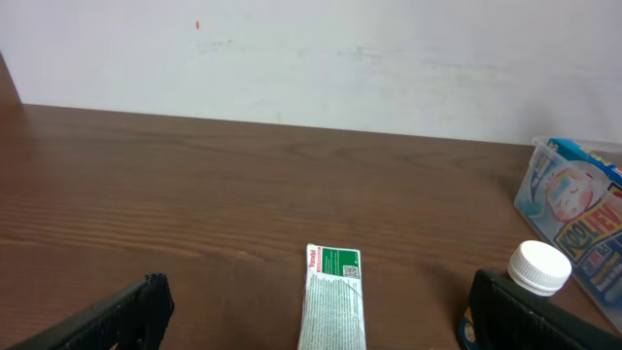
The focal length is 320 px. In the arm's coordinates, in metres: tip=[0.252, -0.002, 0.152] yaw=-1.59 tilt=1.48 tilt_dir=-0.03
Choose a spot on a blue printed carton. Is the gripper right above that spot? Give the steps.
Blue printed carton: pixel (569, 197)
Where the gripper would land: below the image
Offset right in the image ≈ 0.295 m
Offset up in the image ≈ 0.221 m
Image right, in the arm's axes = (cos(yaw), sin(yaw)) = (cos(-1.59), sin(-1.59)) = (-0.019, -1.000)
Image up, in the arm's axes = (-sin(yaw), cos(yaw)) = (1.000, -0.019)
Move = offset right × image right + offset up × image up = 0.295 × (-0.019, -1.000) + 0.221 × (1.000, -0.019) = (0.215, -0.299) m
Target = tip + move = (0.252, -0.002) + (0.215, -0.299) = (0.467, -0.301) m
Length of the move = √(0.215² + (-0.299)²) = 0.368 m
Lined up (within 0.02 m)? 0.368 ≥ 0.02, so no
